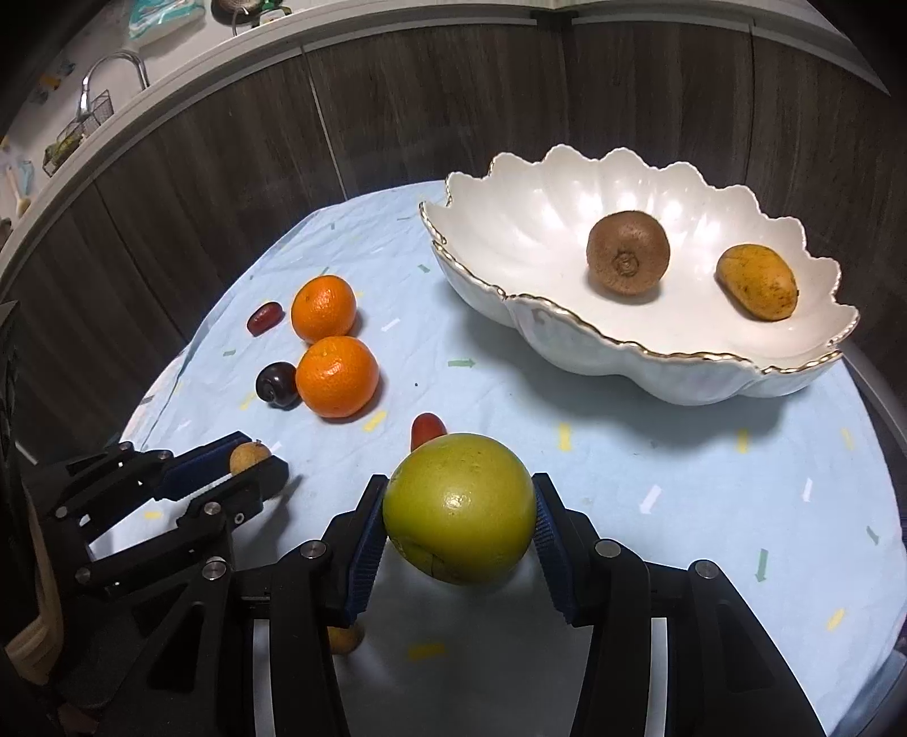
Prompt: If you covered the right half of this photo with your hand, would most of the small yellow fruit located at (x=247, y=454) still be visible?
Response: yes

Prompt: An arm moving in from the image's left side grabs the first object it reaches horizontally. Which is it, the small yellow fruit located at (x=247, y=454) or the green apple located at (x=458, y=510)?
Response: the small yellow fruit

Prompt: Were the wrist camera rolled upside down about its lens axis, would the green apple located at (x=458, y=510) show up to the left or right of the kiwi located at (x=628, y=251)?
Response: right

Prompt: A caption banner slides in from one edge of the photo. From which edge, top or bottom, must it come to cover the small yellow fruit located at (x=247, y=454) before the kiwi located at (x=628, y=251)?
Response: bottom

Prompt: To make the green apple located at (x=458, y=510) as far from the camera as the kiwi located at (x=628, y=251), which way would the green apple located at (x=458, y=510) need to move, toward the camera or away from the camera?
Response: away from the camera

